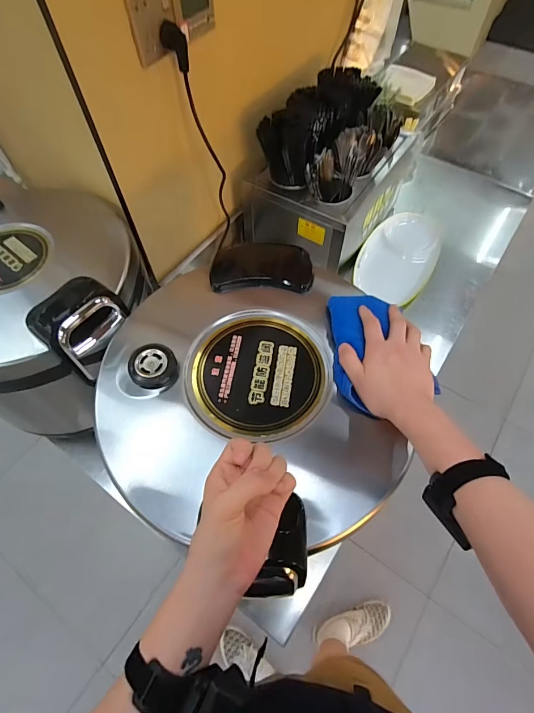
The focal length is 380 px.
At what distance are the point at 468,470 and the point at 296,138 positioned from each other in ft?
2.37

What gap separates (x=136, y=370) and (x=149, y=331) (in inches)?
4.46

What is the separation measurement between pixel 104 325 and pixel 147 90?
16.34 inches

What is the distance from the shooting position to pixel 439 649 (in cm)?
132.8

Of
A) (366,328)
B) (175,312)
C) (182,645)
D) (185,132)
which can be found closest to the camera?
(182,645)

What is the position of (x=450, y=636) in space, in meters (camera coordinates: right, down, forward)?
(0.641, 0.973, 1.318)

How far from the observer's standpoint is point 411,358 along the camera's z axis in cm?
49.4

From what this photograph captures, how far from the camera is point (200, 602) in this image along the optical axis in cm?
32.5

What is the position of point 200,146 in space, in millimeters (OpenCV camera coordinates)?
(-140, -440, 793)

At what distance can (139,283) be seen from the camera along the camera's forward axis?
26.96 inches

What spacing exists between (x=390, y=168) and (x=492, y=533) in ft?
2.97

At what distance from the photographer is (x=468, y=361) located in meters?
1.77

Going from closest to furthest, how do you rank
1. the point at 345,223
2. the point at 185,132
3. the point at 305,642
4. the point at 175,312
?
the point at 175,312 → the point at 185,132 → the point at 345,223 → the point at 305,642

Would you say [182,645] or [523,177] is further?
[523,177]

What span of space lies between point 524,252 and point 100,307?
2336 mm

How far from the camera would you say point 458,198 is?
1305 millimetres

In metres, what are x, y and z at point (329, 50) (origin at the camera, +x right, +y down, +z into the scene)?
(0.162, -0.797, 0.986)

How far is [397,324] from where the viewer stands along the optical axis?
1.742 ft

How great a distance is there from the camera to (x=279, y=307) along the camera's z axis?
0.68 metres

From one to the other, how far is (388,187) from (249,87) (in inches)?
16.29

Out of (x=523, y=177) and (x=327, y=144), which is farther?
(x=523, y=177)

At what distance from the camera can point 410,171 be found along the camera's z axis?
1.25 meters

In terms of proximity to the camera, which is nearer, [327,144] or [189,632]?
[189,632]
